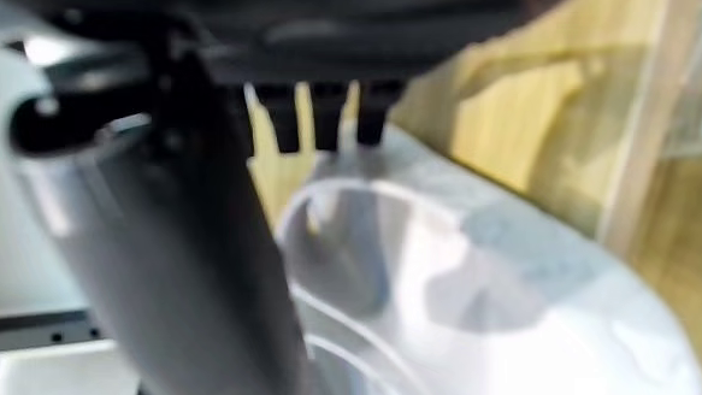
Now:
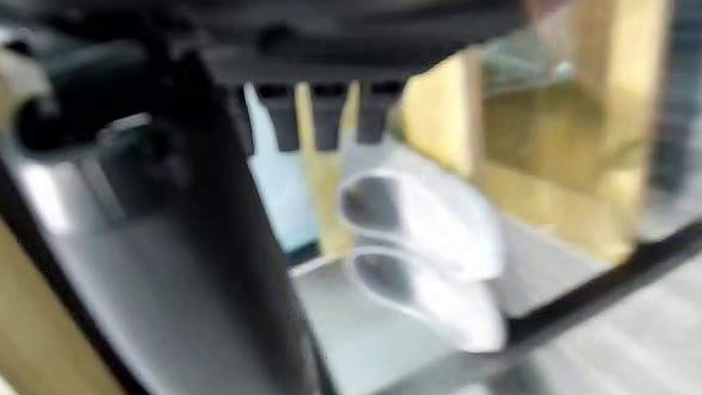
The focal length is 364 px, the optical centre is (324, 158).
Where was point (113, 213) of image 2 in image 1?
on the gripper
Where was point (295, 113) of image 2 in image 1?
on the gripper
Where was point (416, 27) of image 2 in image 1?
on the gripper
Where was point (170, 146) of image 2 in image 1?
on the gripper
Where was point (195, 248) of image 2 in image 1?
on the gripper
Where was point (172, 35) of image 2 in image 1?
on the gripper
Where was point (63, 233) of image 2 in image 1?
on the gripper
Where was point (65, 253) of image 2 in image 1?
on the gripper
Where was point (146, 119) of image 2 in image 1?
on the gripper
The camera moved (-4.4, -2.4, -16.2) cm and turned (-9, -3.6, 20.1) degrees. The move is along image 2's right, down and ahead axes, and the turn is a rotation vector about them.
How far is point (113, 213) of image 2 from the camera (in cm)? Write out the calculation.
In image 1: it moves with the camera, so can't triangulate
Depth ≈ 6.2 cm
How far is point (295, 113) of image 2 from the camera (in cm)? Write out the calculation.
In image 1: it moves with the camera, so can't triangulate
Depth ≈ 12.7 cm
